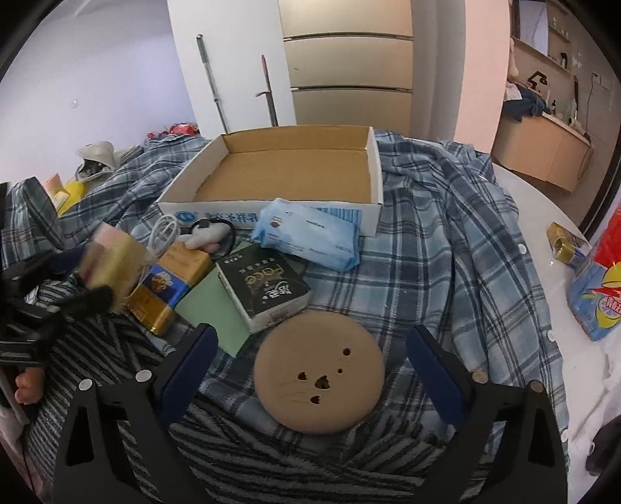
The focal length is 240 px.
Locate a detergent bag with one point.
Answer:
(598, 271)

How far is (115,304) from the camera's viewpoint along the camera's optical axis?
122 mm

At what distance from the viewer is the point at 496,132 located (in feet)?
2.591

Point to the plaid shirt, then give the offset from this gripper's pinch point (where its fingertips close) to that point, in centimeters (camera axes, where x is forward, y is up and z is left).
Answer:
[446,240], offset (5.8, 5.3, -12.1)

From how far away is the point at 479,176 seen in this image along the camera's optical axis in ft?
0.717

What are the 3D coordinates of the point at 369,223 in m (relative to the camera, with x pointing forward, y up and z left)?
(0.205, 0.031, -0.053)

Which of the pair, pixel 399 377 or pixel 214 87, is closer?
pixel 399 377

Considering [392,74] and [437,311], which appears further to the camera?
[392,74]

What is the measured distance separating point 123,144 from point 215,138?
2.771 meters

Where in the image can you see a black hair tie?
[233, 235]

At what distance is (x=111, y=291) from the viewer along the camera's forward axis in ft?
0.382

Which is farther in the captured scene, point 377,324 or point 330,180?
point 330,180

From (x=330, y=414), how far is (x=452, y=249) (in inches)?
6.41

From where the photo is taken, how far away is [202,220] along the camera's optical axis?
0.217m

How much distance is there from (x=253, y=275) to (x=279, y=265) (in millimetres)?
21

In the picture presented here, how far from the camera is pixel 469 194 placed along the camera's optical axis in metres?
0.189

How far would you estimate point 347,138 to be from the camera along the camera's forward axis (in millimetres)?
312

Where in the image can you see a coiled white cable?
(165, 233)

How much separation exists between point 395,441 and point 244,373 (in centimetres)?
10.7

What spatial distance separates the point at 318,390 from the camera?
0.123 meters

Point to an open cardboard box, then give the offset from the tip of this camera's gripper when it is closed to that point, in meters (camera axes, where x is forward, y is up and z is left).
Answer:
(280, 175), offset (0.166, 0.146, 0.040)

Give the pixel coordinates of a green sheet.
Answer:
[210, 306]

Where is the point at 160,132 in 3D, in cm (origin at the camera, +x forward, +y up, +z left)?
(233.8, 164.8, 195.3)
